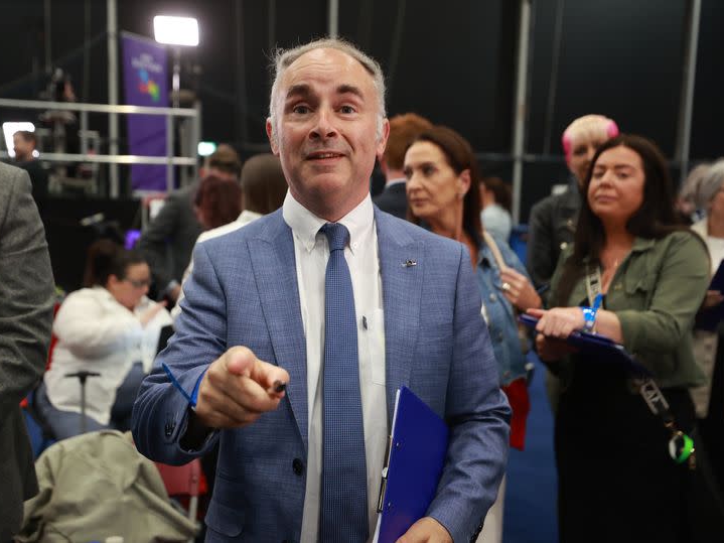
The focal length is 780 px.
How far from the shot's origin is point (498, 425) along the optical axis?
4.79ft

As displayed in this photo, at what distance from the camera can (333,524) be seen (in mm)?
1316

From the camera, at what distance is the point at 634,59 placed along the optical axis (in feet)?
37.5

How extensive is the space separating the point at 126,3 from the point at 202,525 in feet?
31.5

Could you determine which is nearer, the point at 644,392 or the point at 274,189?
the point at 644,392

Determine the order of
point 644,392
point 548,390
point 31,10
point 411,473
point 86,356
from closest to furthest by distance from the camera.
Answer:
point 411,473
point 644,392
point 548,390
point 86,356
point 31,10

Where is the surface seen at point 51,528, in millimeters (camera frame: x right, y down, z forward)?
(-903, 748, 2246)

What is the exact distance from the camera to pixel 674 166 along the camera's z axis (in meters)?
11.5

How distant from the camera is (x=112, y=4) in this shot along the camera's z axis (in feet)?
35.8

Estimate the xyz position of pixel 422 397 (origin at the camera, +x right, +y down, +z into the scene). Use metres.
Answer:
(0.11, 0.22, 1.39)

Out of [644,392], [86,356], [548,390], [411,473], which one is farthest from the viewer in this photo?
[86,356]

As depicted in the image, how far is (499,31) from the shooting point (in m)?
11.9

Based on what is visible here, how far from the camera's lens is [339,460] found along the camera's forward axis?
1.31 metres

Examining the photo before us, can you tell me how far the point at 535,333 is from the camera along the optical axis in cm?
277

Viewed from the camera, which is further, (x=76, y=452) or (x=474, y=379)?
(x=76, y=452)

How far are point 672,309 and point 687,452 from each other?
426 millimetres

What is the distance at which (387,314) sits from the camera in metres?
1.38

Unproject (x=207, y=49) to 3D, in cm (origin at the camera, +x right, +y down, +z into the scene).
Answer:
(-222, -319, 1115)

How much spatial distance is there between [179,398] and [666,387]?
174cm

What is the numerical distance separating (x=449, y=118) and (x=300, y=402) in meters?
11.1

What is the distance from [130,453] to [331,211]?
4.73 feet

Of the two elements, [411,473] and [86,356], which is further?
[86,356]

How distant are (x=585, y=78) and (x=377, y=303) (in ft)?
35.9
